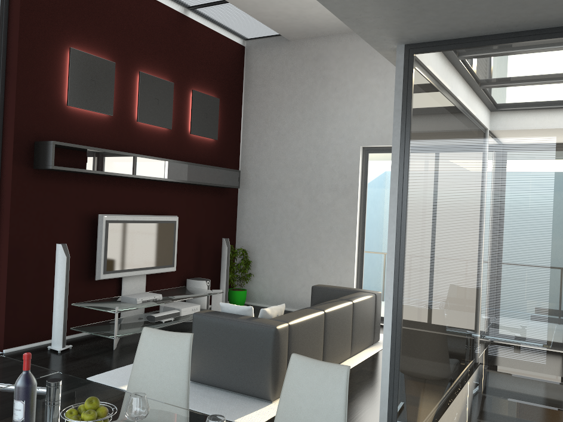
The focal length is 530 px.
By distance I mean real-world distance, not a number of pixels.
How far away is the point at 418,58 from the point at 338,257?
213 inches

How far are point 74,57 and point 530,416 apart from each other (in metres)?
5.80

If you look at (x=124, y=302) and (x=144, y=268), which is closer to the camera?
(x=124, y=302)

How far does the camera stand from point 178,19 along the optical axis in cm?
779

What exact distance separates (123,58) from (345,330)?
445 cm

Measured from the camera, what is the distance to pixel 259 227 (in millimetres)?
9090

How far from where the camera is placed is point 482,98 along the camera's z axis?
3011 mm

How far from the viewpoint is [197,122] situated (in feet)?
26.8

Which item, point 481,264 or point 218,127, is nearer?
point 481,264

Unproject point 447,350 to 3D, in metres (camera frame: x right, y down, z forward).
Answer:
(0.96, 0.81, 3.07)

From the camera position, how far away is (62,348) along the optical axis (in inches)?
229

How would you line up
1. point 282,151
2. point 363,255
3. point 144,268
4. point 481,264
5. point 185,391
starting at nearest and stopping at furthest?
point 185,391, point 481,264, point 144,268, point 363,255, point 282,151

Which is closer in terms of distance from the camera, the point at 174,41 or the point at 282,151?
the point at 174,41

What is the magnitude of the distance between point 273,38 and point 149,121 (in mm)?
2969

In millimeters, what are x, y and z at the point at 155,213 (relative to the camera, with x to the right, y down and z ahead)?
(-1794, 34, 7543)

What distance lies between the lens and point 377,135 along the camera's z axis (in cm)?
808

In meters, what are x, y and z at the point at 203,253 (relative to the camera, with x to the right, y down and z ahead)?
(-1.26, 0.68, 8.53)

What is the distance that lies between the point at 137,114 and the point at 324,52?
3257mm

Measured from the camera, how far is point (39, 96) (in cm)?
588

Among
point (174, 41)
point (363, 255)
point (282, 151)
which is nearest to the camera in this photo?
point (174, 41)

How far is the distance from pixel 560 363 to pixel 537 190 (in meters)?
0.92

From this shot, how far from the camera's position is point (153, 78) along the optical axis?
24.0ft

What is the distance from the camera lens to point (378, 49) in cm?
336
